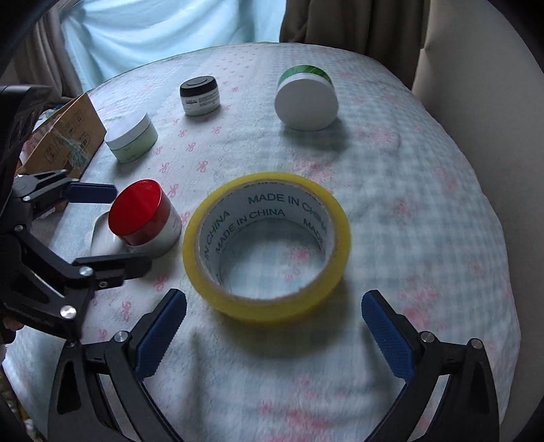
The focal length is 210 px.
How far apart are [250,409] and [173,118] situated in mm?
334

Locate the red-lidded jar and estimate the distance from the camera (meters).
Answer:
(142, 212), 0.122 meters

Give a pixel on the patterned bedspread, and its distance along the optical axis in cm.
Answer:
[408,203], 15.6 cm

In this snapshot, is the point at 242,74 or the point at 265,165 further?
the point at 242,74

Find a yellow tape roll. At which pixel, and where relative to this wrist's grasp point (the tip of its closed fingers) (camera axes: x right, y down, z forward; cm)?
(268, 248), offset (-0.4, -2.6, 1.4)

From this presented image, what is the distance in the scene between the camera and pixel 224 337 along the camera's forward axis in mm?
113

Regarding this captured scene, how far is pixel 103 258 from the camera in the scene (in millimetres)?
82

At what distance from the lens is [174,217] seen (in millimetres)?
145

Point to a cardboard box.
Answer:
(64, 135)

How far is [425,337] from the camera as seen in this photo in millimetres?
60

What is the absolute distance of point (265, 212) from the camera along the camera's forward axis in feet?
0.488

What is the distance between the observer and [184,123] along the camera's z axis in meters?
0.231

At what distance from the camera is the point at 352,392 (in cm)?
9.0

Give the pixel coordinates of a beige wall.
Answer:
[476, 68]

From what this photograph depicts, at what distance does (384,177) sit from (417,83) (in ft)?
2.178

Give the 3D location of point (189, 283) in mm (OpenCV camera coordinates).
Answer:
(-57, 35, 133)

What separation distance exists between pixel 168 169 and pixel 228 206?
113 mm

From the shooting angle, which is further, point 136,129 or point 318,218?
point 136,129

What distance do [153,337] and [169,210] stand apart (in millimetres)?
94

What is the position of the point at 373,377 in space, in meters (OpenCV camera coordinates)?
(0.062, 0.089, 0.094)

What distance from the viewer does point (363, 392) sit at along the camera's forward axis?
0.089 meters

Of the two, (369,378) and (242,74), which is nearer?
(369,378)
